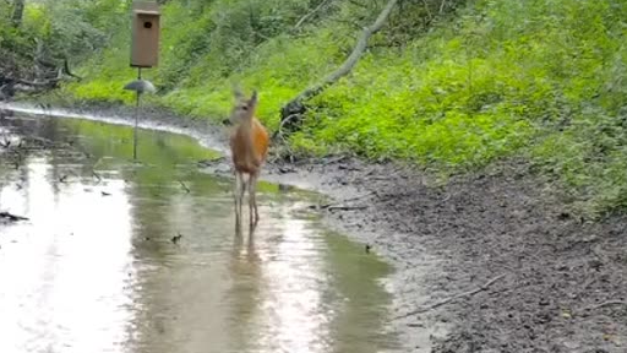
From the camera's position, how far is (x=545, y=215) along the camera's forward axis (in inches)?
405

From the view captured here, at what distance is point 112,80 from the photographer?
1450 inches

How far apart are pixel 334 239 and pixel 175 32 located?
25212mm

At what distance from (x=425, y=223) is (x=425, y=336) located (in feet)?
13.3

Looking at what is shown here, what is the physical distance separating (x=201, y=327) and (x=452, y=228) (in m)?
3.94

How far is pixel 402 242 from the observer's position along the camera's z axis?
11302 mm

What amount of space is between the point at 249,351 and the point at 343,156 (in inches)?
370

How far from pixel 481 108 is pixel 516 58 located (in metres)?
1.09

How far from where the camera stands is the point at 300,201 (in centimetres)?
1426

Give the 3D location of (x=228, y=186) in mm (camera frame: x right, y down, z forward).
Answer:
(-1172, 152, 15719)

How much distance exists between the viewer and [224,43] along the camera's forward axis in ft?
105

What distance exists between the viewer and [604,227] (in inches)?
358

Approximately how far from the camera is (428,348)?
758 cm

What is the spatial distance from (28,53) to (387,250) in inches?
1237

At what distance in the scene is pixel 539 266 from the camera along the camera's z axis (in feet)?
29.1

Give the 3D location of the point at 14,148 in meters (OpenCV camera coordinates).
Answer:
(-5.42, -0.49, 20.69)

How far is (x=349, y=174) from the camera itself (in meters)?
15.7

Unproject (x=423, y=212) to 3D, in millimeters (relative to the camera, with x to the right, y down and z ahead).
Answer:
(1194, 400, 12423)
